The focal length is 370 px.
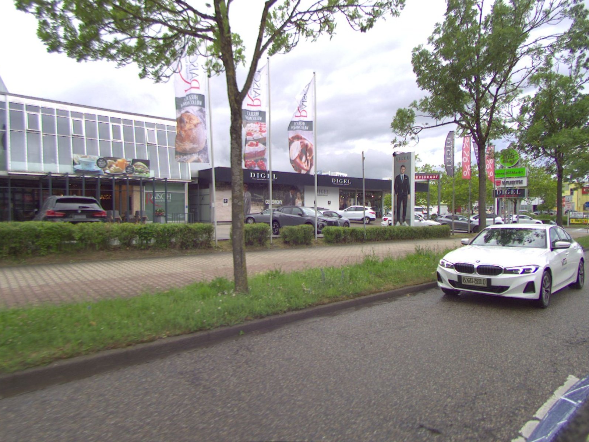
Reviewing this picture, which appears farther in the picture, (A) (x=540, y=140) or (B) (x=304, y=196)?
(B) (x=304, y=196)

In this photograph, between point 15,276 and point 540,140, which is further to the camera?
point 540,140

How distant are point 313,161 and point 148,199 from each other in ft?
55.6

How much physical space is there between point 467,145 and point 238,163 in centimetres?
2443

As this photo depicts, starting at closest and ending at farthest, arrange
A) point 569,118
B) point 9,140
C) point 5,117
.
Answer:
point 569,118 < point 5,117 < point 9,140

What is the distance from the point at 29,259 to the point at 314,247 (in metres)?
9.27

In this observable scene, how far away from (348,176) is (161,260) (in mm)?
29749

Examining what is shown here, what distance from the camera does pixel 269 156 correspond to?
1418cm

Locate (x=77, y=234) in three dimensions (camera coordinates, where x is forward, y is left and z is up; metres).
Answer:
(9.64, 5.86, -0.35)

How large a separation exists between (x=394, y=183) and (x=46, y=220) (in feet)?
63.8

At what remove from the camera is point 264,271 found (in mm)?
8847

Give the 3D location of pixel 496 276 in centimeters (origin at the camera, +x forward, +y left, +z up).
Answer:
(657, -352, -93)

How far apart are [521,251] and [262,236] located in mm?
8762

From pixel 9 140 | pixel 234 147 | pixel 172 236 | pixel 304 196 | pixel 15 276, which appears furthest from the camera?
pixel 304 196

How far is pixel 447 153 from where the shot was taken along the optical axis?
2457cm

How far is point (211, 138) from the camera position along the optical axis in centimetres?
1249

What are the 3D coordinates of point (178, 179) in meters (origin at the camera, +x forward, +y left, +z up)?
(28.02, 9.03, 3.13)

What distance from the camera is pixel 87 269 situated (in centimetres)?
807

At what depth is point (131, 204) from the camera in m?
27.1

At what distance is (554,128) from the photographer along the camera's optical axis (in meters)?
19.3

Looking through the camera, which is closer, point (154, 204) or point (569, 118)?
point (569, 118)

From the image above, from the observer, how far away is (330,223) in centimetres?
1777

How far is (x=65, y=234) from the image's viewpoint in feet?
31.4
